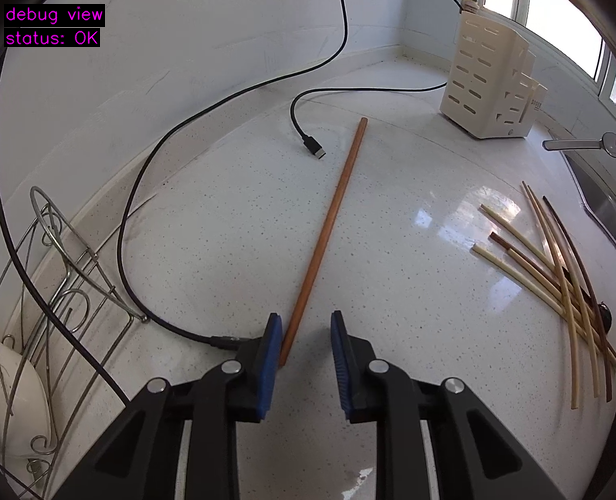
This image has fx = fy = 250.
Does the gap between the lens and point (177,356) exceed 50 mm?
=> yep
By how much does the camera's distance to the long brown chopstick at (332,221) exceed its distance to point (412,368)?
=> 53 mm behind.
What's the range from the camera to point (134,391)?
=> That's 102 mm.
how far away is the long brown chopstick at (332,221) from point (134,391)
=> Close to 170 mm.
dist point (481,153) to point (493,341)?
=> It's about 225 mm.
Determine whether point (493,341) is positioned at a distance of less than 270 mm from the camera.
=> yep
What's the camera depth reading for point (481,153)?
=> About 227 mm.
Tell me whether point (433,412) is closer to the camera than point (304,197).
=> yep
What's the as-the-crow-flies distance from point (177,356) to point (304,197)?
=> Roughly 136 mm in a straight line.
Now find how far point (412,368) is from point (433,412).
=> Approximately 55 mm.
